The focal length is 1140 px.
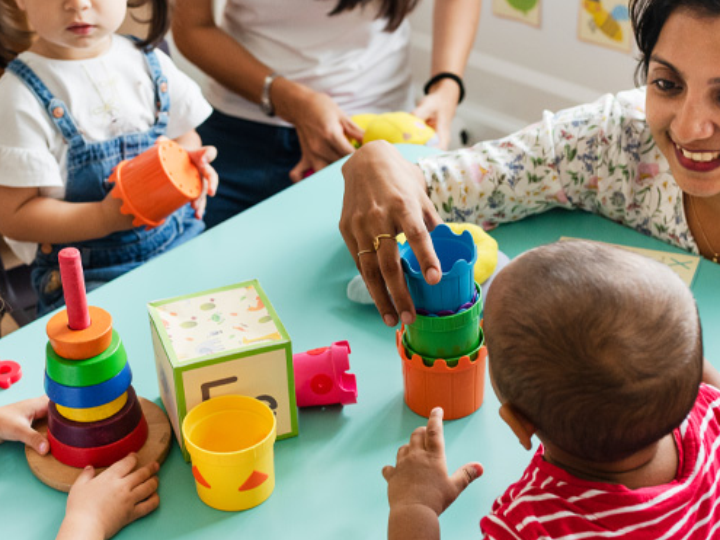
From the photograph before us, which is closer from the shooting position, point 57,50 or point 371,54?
point 57,50

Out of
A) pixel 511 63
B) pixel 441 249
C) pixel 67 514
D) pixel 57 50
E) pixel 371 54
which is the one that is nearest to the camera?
pixel 67 514

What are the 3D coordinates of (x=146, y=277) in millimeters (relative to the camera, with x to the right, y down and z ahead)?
(-276, 10, 1461)

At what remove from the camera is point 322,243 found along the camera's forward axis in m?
1.53

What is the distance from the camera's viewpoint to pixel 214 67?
7.12 ft

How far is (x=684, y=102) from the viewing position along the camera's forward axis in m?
1.39

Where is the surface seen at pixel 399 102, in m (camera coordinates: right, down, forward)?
(0.08, -0.34, 2.31)

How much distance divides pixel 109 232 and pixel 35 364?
1.33 ft

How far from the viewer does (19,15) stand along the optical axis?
250 centimetres

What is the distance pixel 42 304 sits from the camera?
5.94 feet

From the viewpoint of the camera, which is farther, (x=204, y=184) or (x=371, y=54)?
(x=371, y=54)

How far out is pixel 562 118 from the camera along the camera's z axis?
1.62 m

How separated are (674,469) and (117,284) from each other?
28.7 inches

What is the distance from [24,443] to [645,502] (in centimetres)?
63

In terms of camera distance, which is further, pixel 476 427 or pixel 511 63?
pixel 511 63

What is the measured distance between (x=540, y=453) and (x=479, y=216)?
53 centimetres

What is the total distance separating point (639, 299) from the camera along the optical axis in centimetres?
95

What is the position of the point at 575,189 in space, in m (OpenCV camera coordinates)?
(0.29, -0.11, 1.58)

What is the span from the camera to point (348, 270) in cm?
147

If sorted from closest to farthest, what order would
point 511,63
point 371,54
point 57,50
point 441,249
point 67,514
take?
point 67,514 → point 441,249 → point 57,50 → point 371,54 → point 511,63

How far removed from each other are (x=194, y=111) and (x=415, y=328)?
84 centimetres

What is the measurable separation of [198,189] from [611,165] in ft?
1.81

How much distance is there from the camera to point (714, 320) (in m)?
1.38
